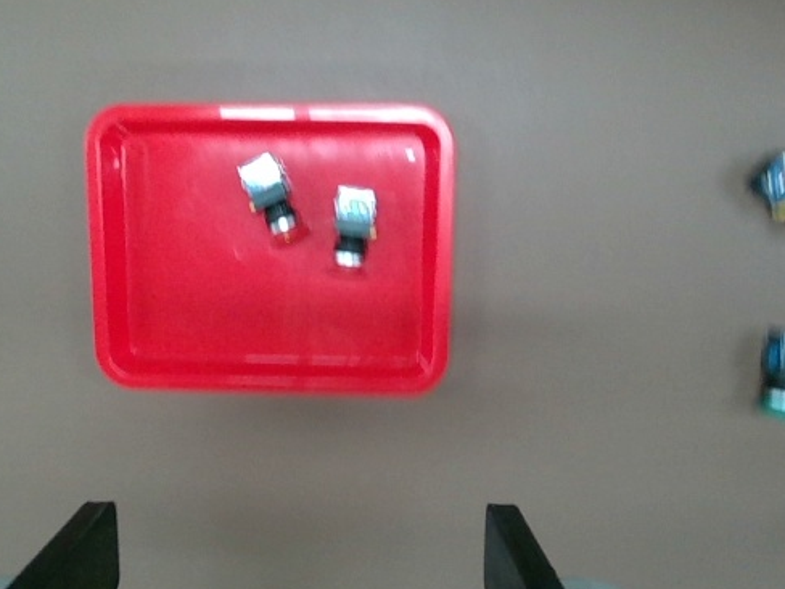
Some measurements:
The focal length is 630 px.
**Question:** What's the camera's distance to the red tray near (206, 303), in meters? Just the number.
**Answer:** 0.619

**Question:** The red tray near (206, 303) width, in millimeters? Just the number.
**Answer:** 335

